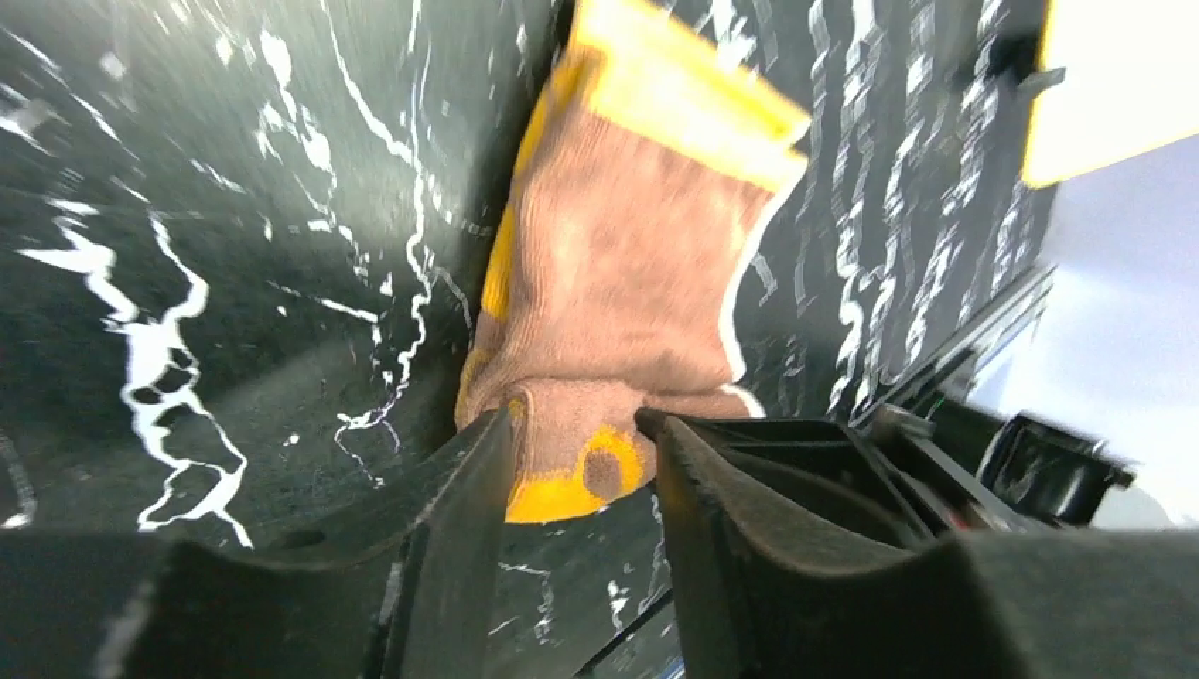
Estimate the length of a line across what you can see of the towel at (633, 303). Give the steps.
Physical span: about 16.6 cm
Opposite edges: (582, 516), (698, 37)
Span in the image = sqrt((698 - 582)^2 + (516 - 37)^2) = 493 px
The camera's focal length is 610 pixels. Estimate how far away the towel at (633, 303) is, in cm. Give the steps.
Depth = focal length * physical span / span in the image = 610 * 16.6 / 493 = 20.5 cm
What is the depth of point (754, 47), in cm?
24.6
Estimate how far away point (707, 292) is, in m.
0.25
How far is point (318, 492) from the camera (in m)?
0.19
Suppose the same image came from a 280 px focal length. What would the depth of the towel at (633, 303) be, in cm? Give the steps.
Depth = focal length * physical span / span in the image = 280 * 16.6 / 493 = 9.4 cm
